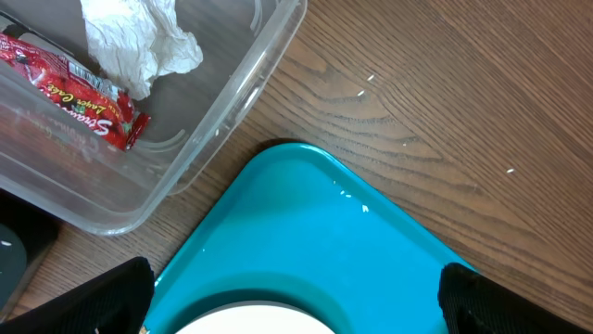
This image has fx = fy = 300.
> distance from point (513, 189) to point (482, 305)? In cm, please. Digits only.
26
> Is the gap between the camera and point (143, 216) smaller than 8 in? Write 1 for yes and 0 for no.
1
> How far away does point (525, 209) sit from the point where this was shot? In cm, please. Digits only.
29
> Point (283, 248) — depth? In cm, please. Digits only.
26
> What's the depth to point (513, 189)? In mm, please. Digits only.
284
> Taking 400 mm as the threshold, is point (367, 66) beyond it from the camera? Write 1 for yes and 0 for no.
0
